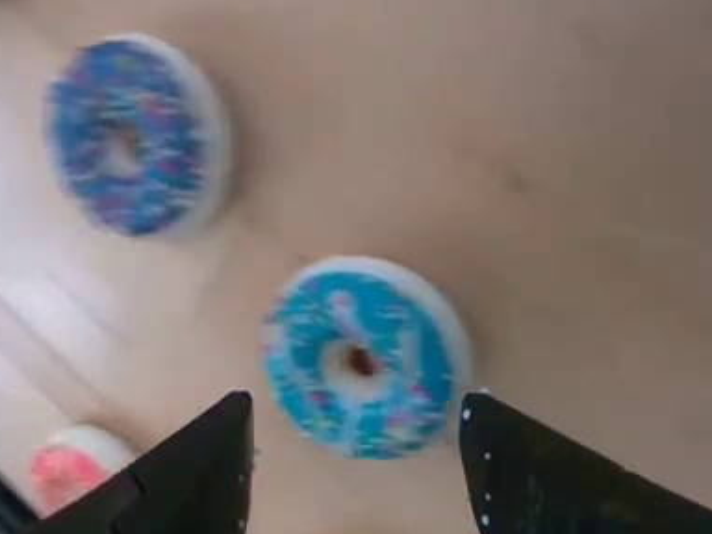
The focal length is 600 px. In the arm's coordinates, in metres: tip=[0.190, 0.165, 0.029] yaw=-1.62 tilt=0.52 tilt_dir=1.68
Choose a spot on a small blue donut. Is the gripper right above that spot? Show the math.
Small blue donut: pixel (362, 356)
Spot straight below the gripper: (410, 372)
Error right in the image ≈ -0.013 m
Error up in the image ≈ -0.001 m
Image right, in the arm's axes = (cos(yaw), sin(yaw)) = (cos(-1.62), sin(-1.62)) = (-0.049, -0.999)
Image up, in the arm's axes = (-sin(yaw), cos(yaw)) = (0.999, -0.049)
Move = error right × image right + error up × image up = -0.013 × (-0.049, -0.999) + (-0.001) × (0.999, -0.049) = (0.000, 0.013) m
New position = tip + move = (0.190, 0.165) + (0.000, 0.013) = (0.190, 0.178) m
Distance to move = √(0.000² + 0.013²) = 0.013 m
Lined up (within 0.02 m)? 0.013 < 0.02, so yes
